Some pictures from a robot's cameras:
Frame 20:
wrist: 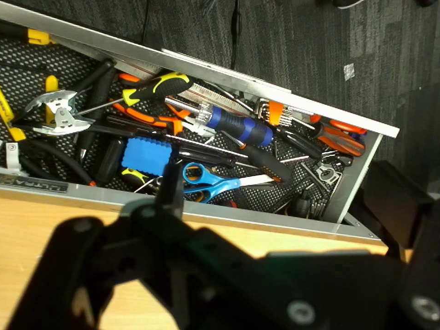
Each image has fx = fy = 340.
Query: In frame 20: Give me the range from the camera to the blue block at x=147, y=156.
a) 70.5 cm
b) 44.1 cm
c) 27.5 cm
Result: b
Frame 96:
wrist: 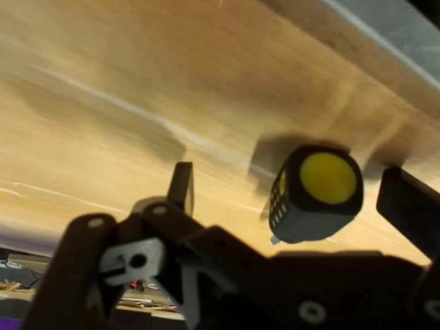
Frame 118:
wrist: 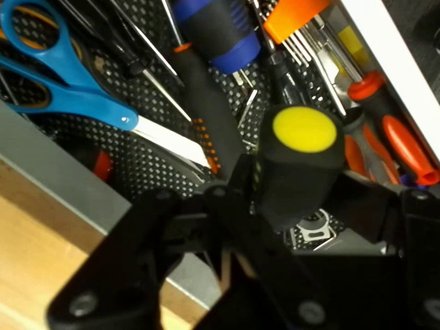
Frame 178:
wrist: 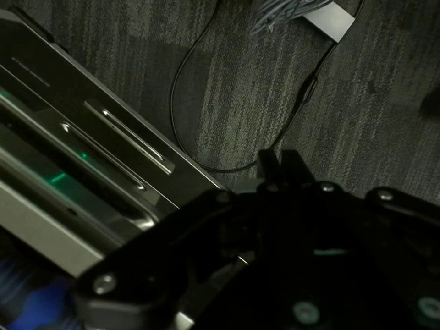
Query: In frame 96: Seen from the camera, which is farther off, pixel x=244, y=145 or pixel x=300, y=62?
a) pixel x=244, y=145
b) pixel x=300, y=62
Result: a
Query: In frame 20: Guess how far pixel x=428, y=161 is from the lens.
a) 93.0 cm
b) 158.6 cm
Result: b
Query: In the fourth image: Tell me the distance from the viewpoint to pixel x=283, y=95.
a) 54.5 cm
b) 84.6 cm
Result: b
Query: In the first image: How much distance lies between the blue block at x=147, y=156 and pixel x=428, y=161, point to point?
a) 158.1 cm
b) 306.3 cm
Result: a
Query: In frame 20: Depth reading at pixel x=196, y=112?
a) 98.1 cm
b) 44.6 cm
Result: b
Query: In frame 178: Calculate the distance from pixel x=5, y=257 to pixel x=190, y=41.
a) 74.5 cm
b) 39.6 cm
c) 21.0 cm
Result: a
